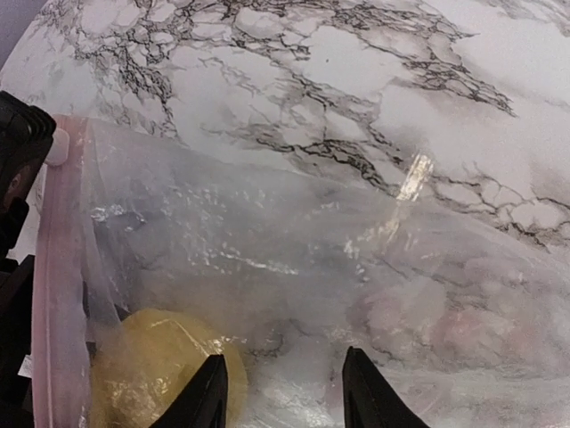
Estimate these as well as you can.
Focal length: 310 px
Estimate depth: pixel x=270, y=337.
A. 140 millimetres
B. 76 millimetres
A. 140 millimetres
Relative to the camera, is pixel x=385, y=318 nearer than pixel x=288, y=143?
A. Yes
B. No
A. Yes
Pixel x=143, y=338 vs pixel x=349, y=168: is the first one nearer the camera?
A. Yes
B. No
A. Yes
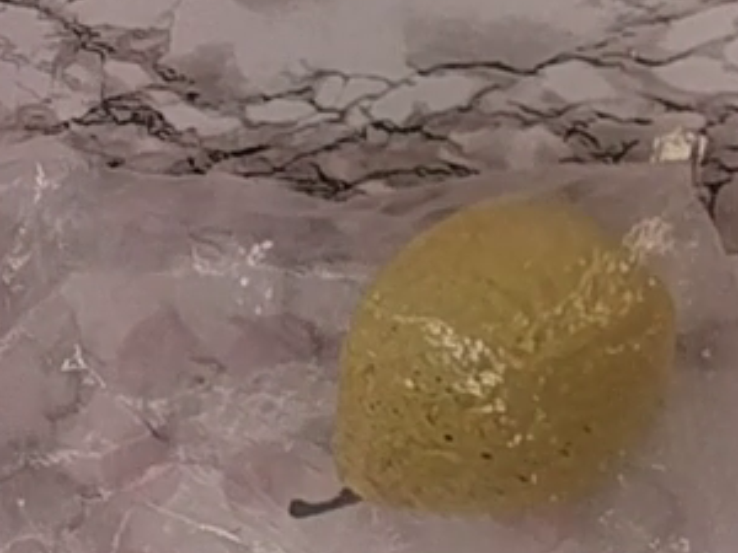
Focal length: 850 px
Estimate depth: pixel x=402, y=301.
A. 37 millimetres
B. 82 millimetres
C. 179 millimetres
C. 179 millimetres
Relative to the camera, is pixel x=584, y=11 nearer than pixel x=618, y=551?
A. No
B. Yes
A. No
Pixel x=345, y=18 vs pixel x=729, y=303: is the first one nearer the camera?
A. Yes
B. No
B. No
